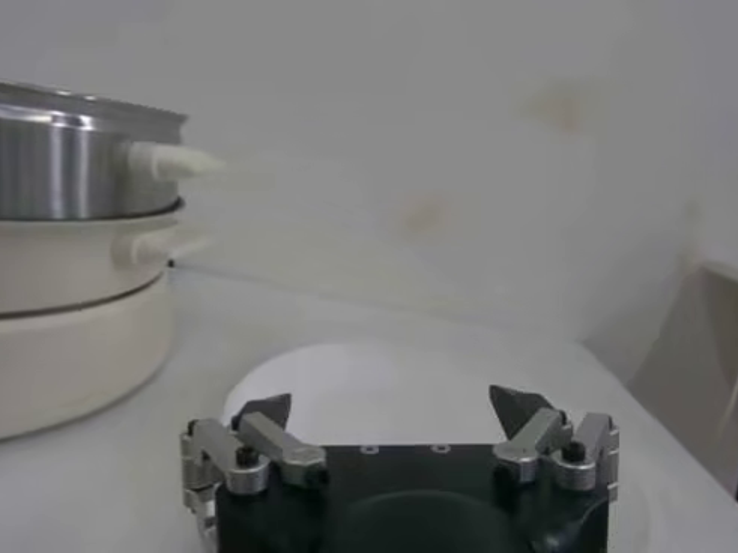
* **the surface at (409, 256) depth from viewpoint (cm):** 72
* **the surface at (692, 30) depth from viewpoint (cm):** 62
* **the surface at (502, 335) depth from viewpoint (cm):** 71
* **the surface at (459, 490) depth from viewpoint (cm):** 14
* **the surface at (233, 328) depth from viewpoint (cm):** 57
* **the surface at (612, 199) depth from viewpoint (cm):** 68
